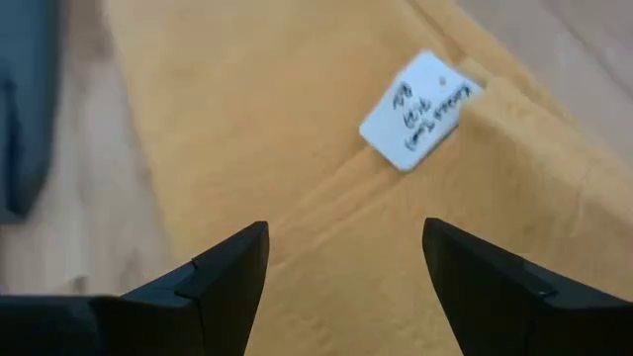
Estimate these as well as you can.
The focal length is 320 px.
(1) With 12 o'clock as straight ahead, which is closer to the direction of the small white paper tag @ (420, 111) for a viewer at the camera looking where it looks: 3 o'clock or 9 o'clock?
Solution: 3 o'clock
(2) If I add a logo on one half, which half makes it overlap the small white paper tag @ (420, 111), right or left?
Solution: right
